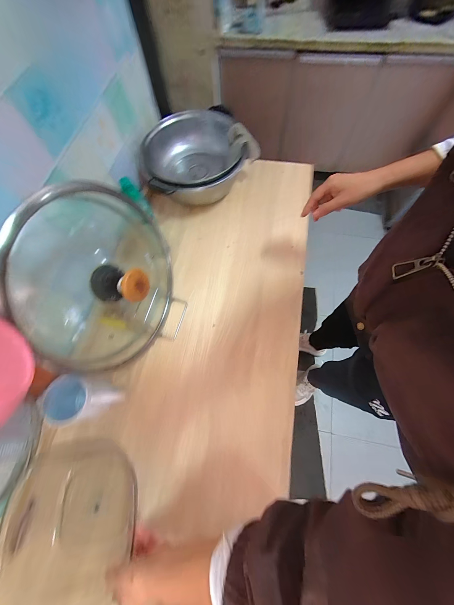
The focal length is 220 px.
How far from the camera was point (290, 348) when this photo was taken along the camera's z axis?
1.767 feet

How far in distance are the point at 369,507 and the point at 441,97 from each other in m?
1.86

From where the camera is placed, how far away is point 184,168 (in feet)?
2.20

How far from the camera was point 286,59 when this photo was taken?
1.07 meters

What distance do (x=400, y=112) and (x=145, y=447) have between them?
6.152 ft

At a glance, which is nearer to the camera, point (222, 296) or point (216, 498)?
point (216, 498)

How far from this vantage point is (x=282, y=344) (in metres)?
0.55

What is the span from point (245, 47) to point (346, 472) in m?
2.01

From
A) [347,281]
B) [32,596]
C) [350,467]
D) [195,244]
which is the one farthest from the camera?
[347,281]

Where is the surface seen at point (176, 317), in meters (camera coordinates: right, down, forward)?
(-0.122, 0.036, 0.542)

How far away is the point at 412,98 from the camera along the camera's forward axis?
3.834 ft

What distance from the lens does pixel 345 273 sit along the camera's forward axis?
1.25 meters

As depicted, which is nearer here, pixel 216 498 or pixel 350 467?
pixel 216 498

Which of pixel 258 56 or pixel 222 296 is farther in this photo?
pixel 258 56

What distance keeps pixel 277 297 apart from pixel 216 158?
1.436ft

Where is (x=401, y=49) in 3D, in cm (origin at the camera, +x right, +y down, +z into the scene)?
(79.7, -115.7, 103.0)

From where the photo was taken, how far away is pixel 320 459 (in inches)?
40.95

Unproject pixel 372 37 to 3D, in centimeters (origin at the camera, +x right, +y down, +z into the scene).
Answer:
(65.1, -118.6, 100.6)

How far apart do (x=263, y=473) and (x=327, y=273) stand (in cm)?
110.5

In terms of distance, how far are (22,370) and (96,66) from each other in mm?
725

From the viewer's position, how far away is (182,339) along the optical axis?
0.53 meters

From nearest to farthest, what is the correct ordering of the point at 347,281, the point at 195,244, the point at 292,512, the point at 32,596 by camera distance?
the point at 292,512
the point at 32,596
the point at 195,244
the point at 347,281

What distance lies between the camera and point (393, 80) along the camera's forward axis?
1120 mm
